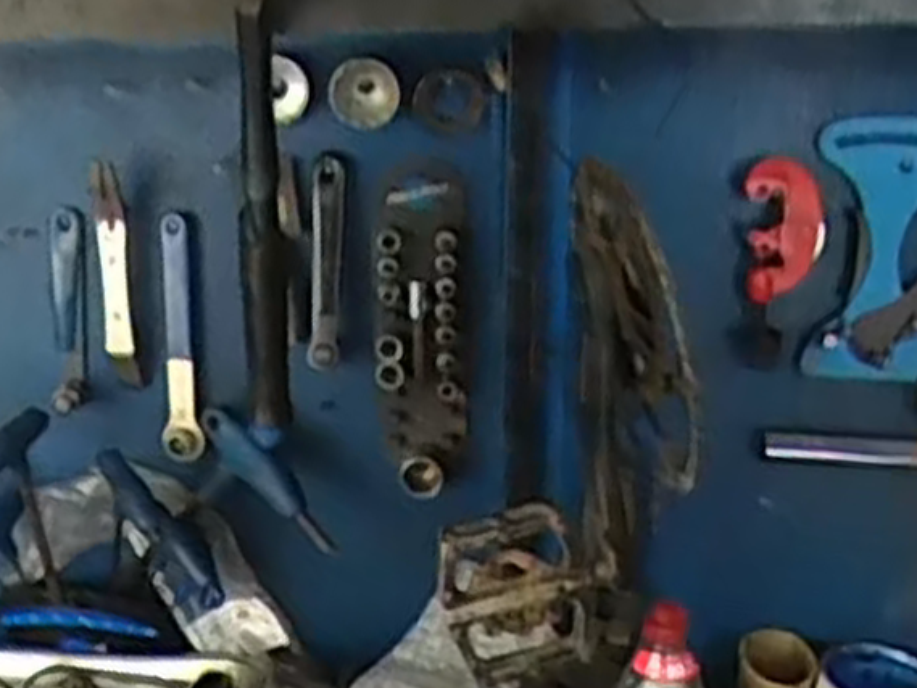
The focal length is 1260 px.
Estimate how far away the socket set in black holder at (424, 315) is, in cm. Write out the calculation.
Edge pixels: (416, 171), (422, 499)
Real span ≈ 25.8 cm
Span in the image = √((422 - 416)² + (499 - 171)²) = 328 px
Depth = focal length · real span / span in the image = 1260 · 25.8 / 328 = 99.1 cm
